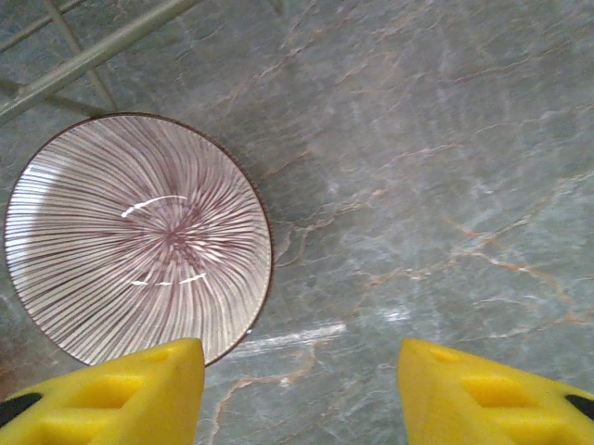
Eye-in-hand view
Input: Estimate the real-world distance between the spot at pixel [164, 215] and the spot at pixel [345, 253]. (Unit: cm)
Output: 10.1 cm
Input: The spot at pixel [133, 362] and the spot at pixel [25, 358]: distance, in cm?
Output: 20.1 cm
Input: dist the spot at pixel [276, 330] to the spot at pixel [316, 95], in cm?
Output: 13.6 cm
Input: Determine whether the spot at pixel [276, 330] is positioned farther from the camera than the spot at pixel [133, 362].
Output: Yes
